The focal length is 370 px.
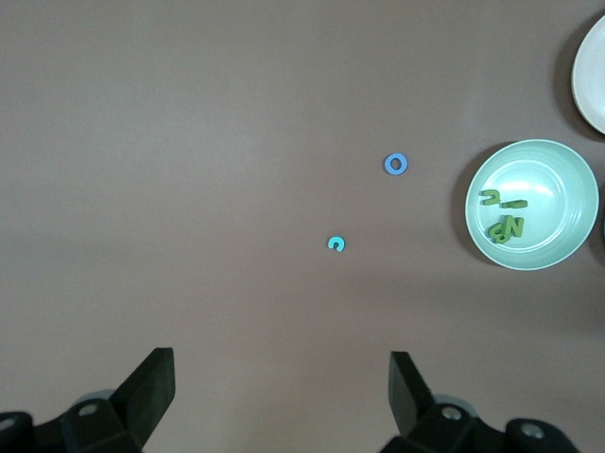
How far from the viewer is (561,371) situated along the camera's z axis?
0.606 meters

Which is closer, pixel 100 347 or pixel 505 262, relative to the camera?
pixel 505 262

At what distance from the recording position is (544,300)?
591 millimetres

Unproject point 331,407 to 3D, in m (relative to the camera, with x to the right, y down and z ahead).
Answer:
(0.044, 0.303, 0.624)

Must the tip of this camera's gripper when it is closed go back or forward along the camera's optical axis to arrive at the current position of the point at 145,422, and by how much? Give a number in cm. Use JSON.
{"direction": "back", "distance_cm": 4.1}

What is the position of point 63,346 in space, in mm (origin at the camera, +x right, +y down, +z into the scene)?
(-414, 200, 622)

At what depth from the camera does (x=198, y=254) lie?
0.596 m

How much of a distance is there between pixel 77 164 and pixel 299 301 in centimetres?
41.8

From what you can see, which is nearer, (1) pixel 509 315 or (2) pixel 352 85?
(2) pixel 352 85

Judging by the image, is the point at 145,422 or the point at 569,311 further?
the point at 569,311

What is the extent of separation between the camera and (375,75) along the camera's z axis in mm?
554

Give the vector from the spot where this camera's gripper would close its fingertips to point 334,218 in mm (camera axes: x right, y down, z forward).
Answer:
(56, -81, 419)

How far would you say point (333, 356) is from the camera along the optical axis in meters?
0.613

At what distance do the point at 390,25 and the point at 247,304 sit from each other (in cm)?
48.9

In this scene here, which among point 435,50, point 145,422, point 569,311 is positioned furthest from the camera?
point 569,311

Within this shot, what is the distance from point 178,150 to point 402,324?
0.457 metres

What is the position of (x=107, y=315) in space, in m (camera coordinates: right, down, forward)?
(-0.334, 0.144, 0.613)

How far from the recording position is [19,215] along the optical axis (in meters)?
0.595

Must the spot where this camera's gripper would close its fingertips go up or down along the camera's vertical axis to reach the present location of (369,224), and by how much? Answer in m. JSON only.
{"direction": "up", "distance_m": 0.072}

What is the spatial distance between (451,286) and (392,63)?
0.361m

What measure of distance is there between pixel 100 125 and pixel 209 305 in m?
0.334

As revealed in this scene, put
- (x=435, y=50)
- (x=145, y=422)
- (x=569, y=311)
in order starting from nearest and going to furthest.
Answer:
(x=145, y=422) → (x=435, y=50) → (x=569, y=311)

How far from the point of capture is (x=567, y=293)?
1.931 ft

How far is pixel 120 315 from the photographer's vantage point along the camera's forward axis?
61.3 cm

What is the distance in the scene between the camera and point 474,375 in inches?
24.02

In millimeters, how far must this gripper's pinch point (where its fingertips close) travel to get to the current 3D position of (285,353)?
473

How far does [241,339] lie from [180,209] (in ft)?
0.777
